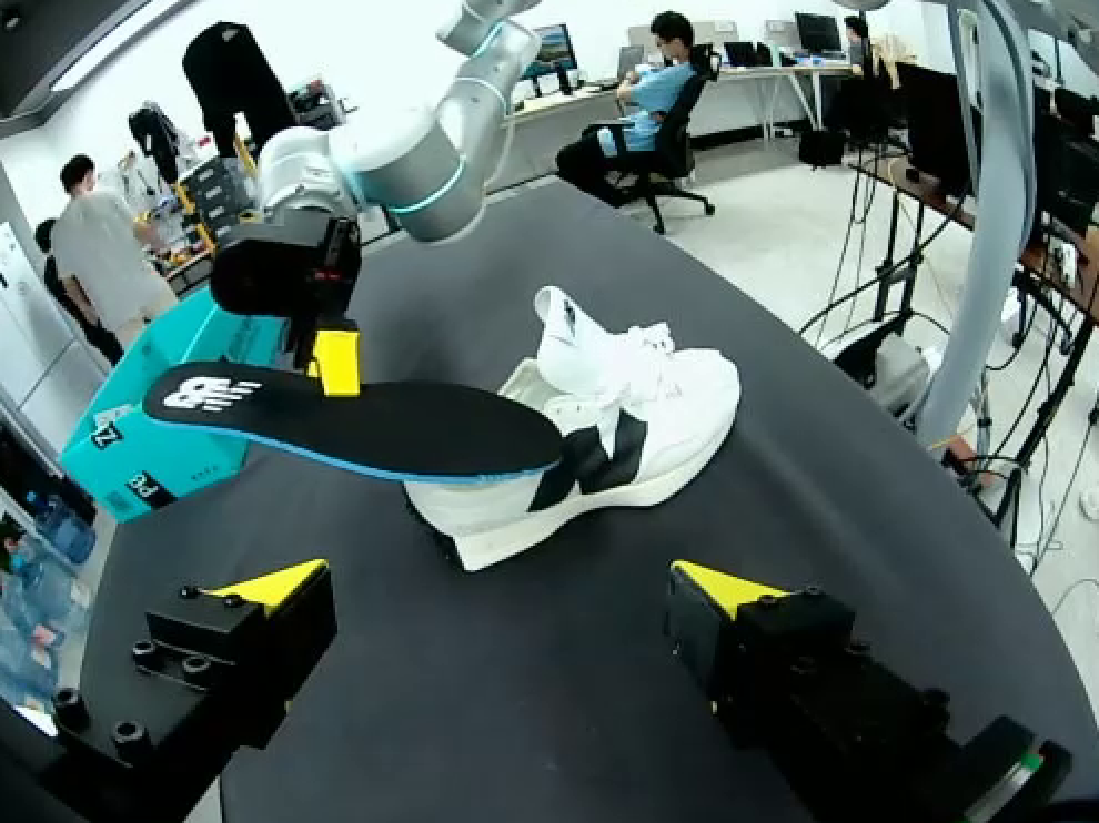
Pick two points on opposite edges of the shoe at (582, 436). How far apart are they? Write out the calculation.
Actual span ~ 23.2 cm
Edges: (494, 563), (660, 325)
Span in pixels = sqrt((660 - 494)**2 + (563 - 325)**2) = 290 px
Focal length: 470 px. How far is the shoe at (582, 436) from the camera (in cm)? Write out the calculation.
Depth = focal length * actual span / span in pixels = 470 * 23.2 / 290 = 37.6 cm
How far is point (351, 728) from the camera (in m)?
0.273
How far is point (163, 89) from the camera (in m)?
2.110
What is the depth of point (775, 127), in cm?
323.1
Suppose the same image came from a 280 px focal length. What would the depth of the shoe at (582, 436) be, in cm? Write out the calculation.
Depth = focal length * actual span / span in pixels = 280 * 23.2 / 290 = 22.4 cm
